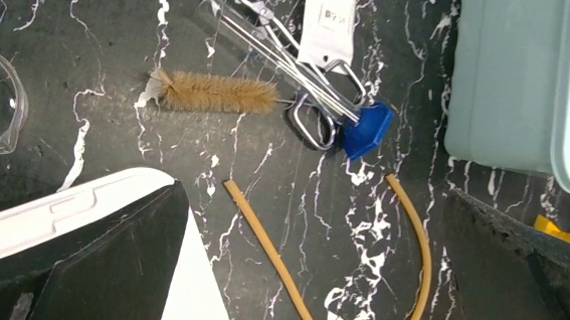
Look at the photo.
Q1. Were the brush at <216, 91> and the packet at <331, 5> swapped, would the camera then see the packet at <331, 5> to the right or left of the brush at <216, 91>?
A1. left

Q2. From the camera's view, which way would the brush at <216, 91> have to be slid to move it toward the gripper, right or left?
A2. right

